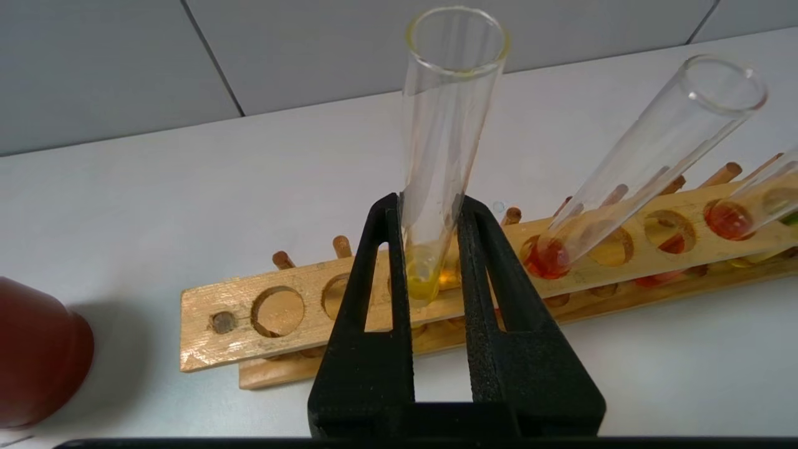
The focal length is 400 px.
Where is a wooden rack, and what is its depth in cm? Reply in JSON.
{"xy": [206, 349], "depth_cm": 16.6}
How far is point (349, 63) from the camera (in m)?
0.32
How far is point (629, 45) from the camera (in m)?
0.36
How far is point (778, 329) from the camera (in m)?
0.24
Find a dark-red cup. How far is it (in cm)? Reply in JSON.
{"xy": [37, 362], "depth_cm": 21.0}
